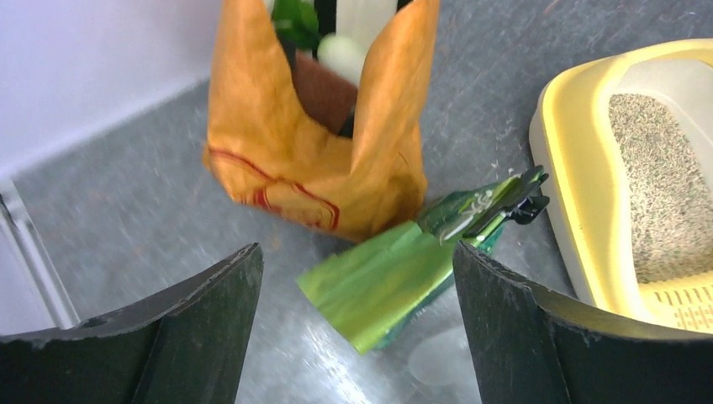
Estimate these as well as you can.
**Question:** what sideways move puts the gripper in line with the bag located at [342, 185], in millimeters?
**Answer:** Around 14 mm left.

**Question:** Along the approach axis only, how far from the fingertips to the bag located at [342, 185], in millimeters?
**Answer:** Approx. 120 mm.

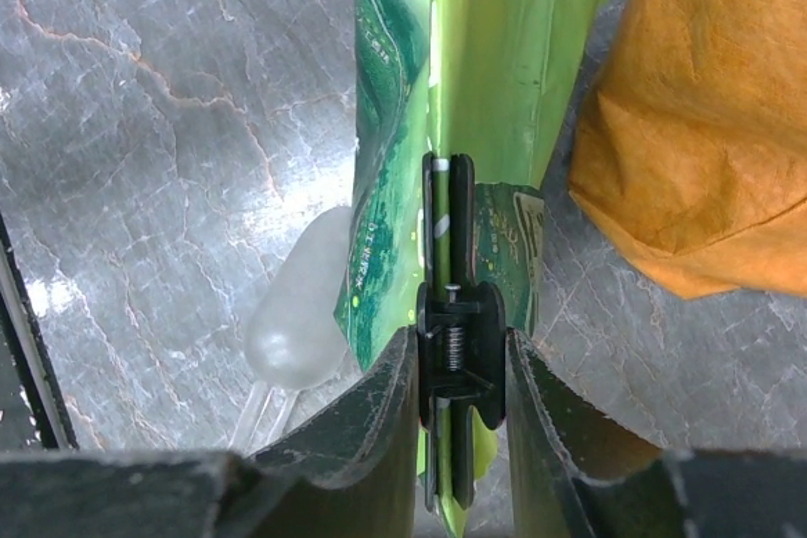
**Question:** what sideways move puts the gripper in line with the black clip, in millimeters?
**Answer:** Around 1 mm left.

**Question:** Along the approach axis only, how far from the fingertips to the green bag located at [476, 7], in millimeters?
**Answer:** Approx. 82 mm.

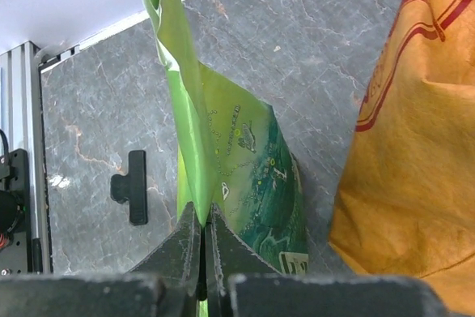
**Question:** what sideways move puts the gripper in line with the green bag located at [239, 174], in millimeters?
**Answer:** Around 22 mm right.

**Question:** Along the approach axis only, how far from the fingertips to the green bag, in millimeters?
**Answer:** Approx. 56 mm.

